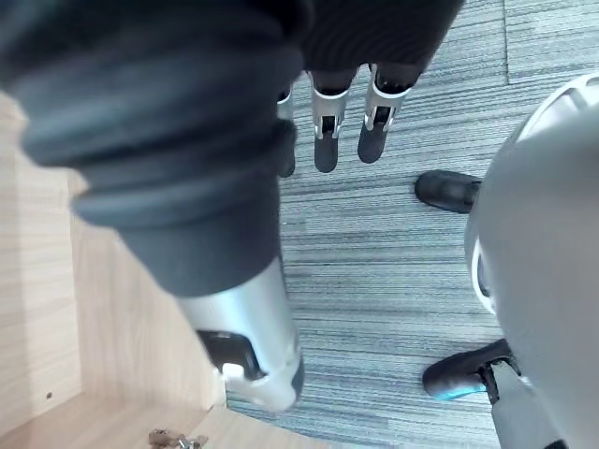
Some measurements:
[request] So how far away from us is the spot at <338, 215> in this picture? Report lengths in inches. Answer in JSON.
[reply] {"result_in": 22.8}
[request] Figure out whether the spot at <277, 423> or the spot at <320, 89> is nearer the camera. Answer in JSON.
[reply] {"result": "spot at <320, 89>"}
[request] The spot at <550, 368> or the spot at <379, 210>, which one's closer? Answer in JSON.
[reply] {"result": "spot at <550, 368>"}
[request] how far is the spot at <277, 423> from the spot at <314, 195> in real life
Report lengths in inches. Answer in JSON.
[reply] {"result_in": 19.2}
[request] Find the depth of the spot at <314, 195>. Report lengths in inches. Answer in JSON.
[reply] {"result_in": 23.3}
[request] What is the distance between the camera and the spot at <482, 319>? Report lengths in inches. Answer in JSON.
[reply] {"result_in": 20.3}
[request] I need the actual distance from the spot at <550, 368> to the spot at <320, 89>, not the on-screen one. Report lengths in inches. Answer in JSON.
[reply] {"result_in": 6.2}
[request] Based on this photo, what's the distance between the spot at <482, 319> and the spot at <379, 210>? Report lengths in inches. Answer in JSON.
[reply] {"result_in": 10.7}
